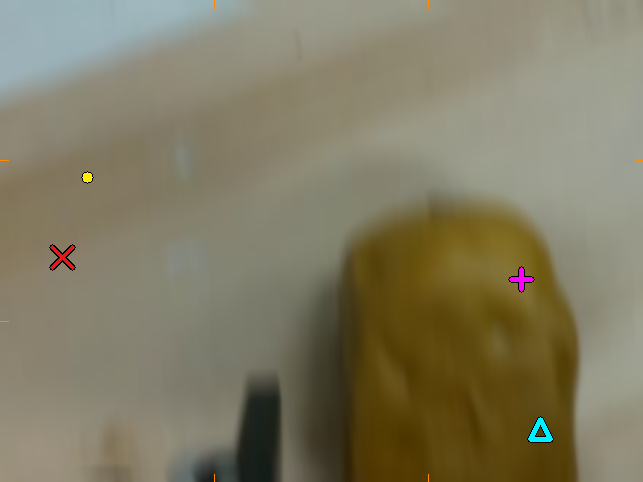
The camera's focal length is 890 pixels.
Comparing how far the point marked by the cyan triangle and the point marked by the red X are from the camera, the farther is the point marked by the red X.
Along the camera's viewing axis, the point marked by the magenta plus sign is 19.1 centimetres out.
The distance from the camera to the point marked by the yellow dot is 23.3 centimetres.
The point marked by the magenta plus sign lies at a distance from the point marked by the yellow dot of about 11.5 centimetres.
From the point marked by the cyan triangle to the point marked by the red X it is 12.6 centimetres.
